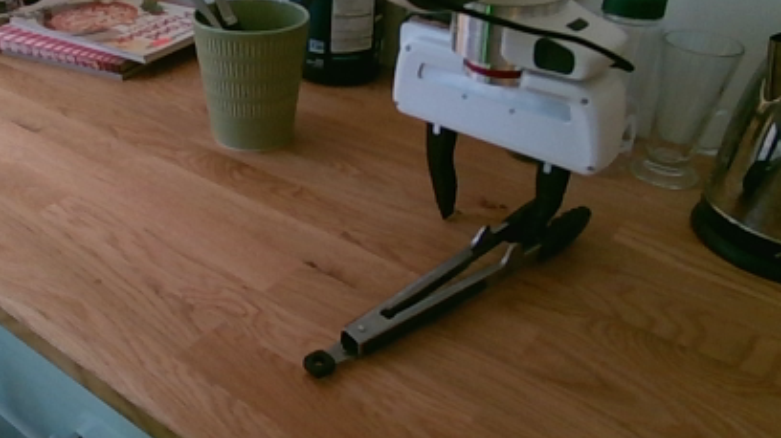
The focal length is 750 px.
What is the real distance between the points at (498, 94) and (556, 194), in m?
0.097
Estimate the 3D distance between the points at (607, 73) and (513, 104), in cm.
7.2
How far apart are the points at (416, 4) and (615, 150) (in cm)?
19.6
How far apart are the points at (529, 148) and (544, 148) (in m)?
0.014
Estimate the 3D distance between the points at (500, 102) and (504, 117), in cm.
1.3
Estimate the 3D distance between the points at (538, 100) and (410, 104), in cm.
12.6
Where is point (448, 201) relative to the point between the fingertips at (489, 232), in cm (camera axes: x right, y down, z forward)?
-3.4, -2.8, 1.3
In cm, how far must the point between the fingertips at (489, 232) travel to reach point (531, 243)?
5.1
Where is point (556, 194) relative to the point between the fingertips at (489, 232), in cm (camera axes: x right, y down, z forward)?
3.8, -3.4, -6.4
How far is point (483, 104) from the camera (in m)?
0.615
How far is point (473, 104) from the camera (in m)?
0.622
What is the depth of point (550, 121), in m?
0.575
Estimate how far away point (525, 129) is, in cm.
59.4
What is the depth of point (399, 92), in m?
0.677
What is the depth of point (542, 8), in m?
0.543
